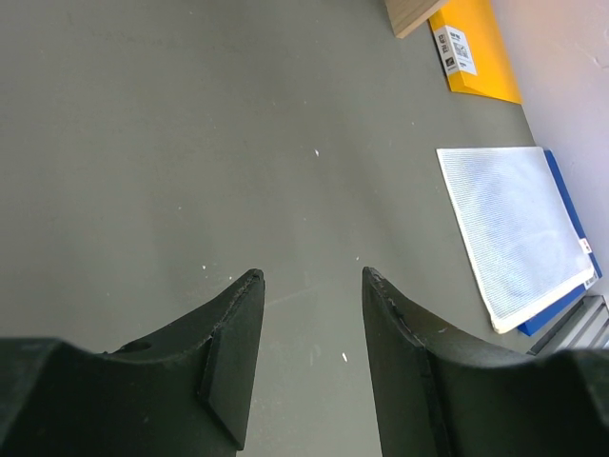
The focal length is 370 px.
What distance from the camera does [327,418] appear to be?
29.5 cm

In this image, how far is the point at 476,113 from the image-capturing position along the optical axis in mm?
561

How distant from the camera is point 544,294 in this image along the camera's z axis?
0.523 m

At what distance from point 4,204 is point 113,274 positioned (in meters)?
0.070

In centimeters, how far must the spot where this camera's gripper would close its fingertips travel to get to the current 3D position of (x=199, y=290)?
13.8

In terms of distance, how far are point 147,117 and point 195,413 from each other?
0.819 feet

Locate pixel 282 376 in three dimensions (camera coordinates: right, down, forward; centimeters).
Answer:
(-2.1, 11.2, 28.1)

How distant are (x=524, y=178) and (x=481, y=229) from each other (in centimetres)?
18.3

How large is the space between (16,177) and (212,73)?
0.163m

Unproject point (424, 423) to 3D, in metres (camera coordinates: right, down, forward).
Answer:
(0.021, 0.035, 0.066)

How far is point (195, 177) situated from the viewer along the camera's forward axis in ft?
0.912

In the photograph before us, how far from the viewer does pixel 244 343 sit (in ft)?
0.362

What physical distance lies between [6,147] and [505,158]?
0.611 metres

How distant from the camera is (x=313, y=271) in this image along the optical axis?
320mm

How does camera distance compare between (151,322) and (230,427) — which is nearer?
(230,427)

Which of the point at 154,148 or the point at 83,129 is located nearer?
the point at 83,129

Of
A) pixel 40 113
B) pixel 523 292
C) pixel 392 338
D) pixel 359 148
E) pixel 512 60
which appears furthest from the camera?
pixel 512 60

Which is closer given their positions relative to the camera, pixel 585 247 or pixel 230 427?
pixel 230 427

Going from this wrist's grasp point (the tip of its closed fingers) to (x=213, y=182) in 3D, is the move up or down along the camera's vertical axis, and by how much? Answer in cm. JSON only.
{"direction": "up", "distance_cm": 5.5}

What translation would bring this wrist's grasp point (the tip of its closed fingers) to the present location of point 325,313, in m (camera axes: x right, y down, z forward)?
(0.013, 0.053, 0.168)

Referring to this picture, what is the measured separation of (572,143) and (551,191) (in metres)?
0.106

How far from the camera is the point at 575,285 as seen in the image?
0.583m

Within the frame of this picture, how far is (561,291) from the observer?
0.552 meters

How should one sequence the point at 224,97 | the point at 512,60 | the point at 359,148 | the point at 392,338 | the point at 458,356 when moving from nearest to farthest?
the point at 458,356 < the point at 392,338 < the point at 224,97 < the point at 359,148 < the point at 512,60

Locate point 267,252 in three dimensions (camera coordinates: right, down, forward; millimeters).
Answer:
(-33, 19, 299)

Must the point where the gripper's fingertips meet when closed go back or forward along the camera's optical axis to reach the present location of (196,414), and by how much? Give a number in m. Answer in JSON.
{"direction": "back", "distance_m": 0.081}

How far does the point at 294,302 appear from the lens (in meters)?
0.302
